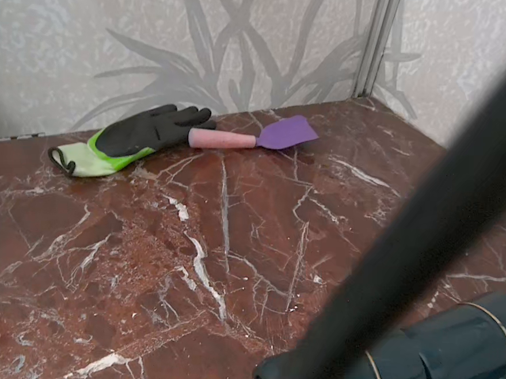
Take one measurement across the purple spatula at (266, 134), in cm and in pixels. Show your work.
Real size: about 19.7 cm
Edges: (189, 144), (312, 129)
Apparent size = sqrt((312 - 189)^2 + (144 - 129)^2) = 124 px
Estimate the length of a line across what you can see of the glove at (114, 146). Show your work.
Real size: about 23.9 cm
Edges: (61, 168), (208, 109)
Apparent size = sqrt((208 - 61)^2 + (168 - 109)^2) = 158 px
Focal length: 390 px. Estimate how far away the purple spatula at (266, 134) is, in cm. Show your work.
Depth = focal length * real size / apparent size = 390 * 19.7 / 124 = 62.0 cm
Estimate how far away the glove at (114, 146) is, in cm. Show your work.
Depth = focal length * real size / apparent size = 390 * 23.9 / 158 = 59.0 cm
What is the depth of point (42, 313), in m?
0.364
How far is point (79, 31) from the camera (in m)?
0.593
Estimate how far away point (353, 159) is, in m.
0.607
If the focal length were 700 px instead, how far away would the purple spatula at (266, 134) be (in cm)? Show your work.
Depth = focal length * real size / apparent size = 700 * 19.7 / 124 = 111.2 cm
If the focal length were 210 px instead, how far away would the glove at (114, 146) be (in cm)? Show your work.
Depth = focal length * real size / apparent size = 210 * 23.9 / 158 = 31.8 cm
